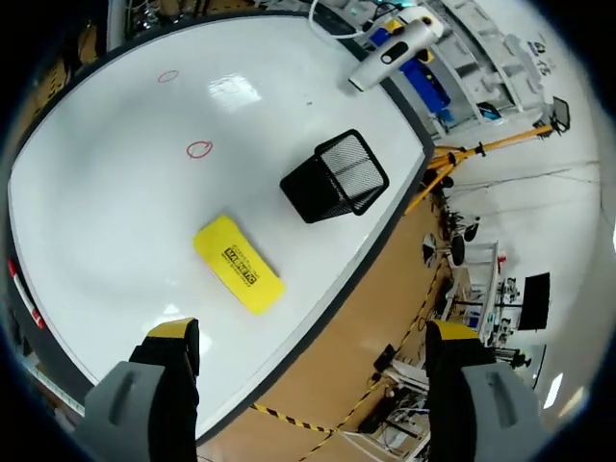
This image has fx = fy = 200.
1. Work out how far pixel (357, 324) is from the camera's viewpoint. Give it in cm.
Maybe 131.4 cm.
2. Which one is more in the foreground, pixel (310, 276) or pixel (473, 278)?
Looks like pixel (310, 276).
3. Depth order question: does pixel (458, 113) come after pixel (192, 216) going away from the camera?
Yes.
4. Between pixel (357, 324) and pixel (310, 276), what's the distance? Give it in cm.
Looks like 123.3 cm.
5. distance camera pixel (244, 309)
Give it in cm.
22.1 cm, roughly.
